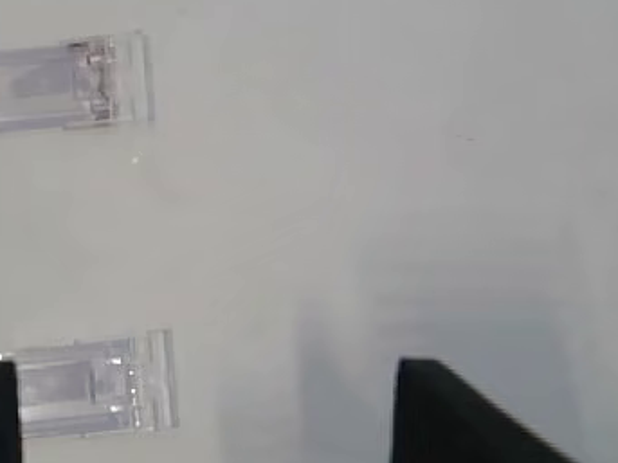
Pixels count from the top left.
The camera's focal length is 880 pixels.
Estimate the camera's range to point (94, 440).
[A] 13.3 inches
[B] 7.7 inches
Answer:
[A]
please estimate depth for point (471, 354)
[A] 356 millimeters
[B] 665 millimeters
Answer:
[A]
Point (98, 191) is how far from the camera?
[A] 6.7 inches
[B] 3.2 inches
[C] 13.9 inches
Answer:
[C]
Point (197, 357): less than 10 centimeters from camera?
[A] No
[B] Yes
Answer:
[A]
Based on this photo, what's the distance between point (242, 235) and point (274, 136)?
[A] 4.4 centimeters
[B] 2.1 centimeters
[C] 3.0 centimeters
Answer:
[A]
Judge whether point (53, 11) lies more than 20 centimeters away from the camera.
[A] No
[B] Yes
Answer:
[B]
